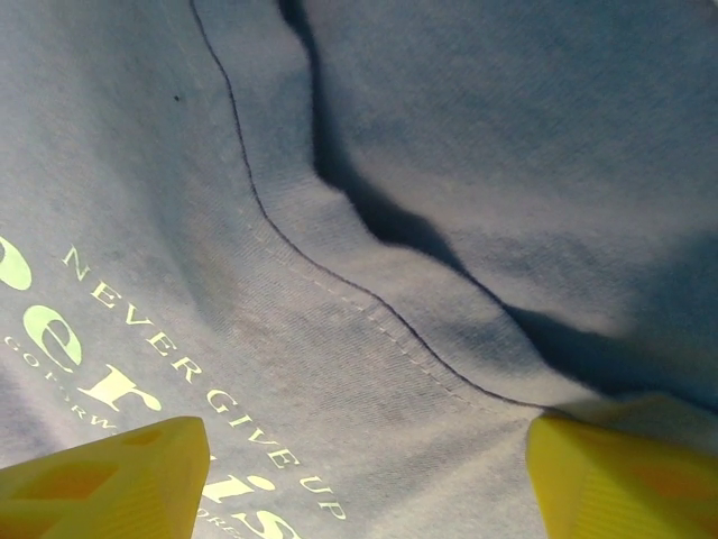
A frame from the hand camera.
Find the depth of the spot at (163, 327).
12.2 centimetres

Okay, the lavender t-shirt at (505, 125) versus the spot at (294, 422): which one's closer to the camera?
the lavender t-shirt at (505, 125)

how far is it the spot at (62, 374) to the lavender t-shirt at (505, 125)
17.9 centimetres

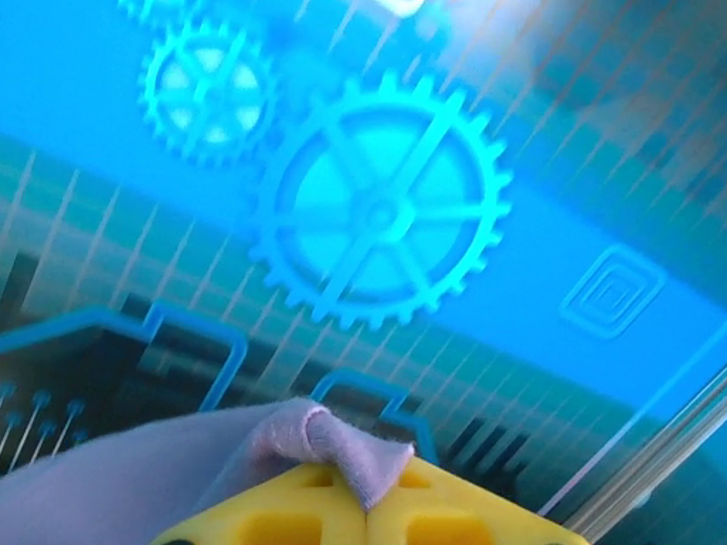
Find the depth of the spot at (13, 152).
48.6 centimetres

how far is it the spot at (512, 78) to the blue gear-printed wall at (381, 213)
18.6 centimetres

